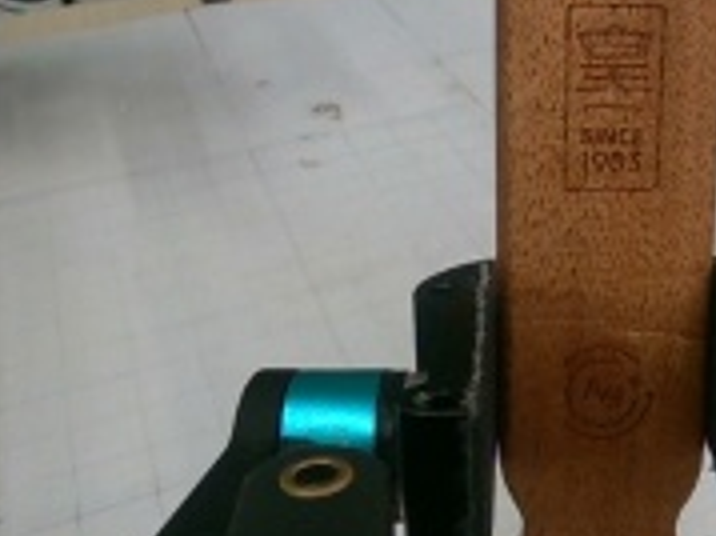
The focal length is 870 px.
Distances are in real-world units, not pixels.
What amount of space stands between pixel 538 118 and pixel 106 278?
0.31 m

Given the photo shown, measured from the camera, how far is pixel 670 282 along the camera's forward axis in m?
0.10

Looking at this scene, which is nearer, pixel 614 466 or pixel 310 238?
pixel 614 466

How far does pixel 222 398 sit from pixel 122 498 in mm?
47

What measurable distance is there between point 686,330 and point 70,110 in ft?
1.54

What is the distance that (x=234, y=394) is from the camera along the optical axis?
317 millimetres

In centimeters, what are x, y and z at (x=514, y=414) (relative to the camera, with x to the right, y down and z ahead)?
(1.8, 1.7, 10.0)

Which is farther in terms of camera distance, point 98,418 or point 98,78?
point 98,78

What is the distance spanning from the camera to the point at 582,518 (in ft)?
0.32

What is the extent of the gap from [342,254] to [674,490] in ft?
0.94

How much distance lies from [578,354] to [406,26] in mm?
505

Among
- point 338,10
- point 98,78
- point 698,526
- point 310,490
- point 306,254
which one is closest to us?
point 310,490

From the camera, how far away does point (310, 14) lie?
0.60 metres

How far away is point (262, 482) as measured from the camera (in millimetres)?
71

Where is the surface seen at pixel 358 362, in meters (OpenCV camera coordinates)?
(0.001, 0.034, 0.320)

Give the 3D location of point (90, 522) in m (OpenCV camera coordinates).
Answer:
(-0.081, 0.079, 0.282)

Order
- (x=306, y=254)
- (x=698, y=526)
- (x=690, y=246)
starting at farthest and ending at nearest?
(x=306, y=254)
(x=698, y=526)
(x=690, y=246)

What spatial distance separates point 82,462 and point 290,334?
0.08m

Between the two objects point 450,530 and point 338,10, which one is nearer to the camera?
point 450,530

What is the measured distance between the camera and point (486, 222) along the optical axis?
384mm

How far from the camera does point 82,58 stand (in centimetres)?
57.3

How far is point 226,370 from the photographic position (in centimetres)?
32.8

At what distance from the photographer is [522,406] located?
99 millimetres
